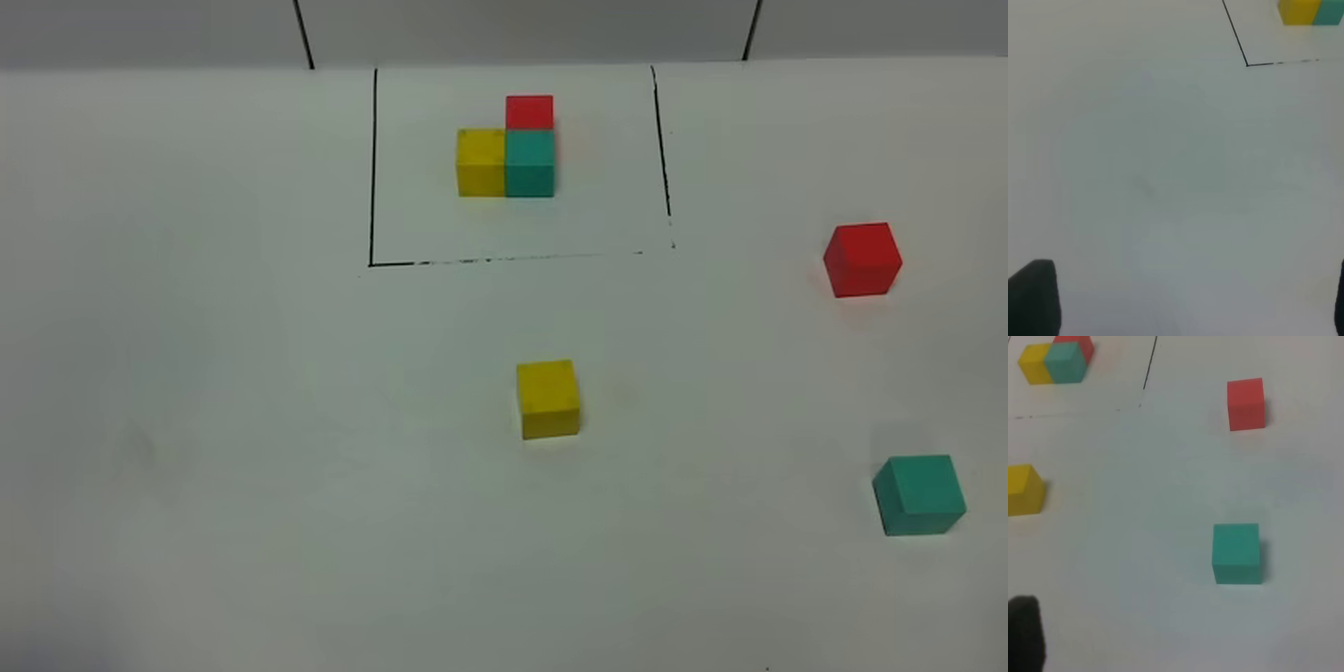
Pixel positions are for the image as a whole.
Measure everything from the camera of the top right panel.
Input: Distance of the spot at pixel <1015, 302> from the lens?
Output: 8.0cm
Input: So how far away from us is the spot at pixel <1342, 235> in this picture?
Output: 36.8cm
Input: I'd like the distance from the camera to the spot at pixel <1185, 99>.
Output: 46.0cm
